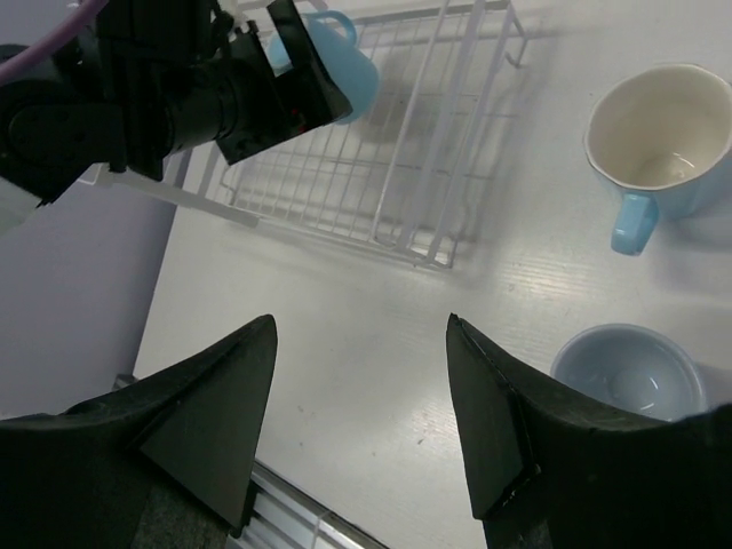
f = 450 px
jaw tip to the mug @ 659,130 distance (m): 0.295
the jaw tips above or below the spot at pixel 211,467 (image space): above
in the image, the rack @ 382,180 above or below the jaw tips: above
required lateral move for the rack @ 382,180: right
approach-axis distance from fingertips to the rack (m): 0.345
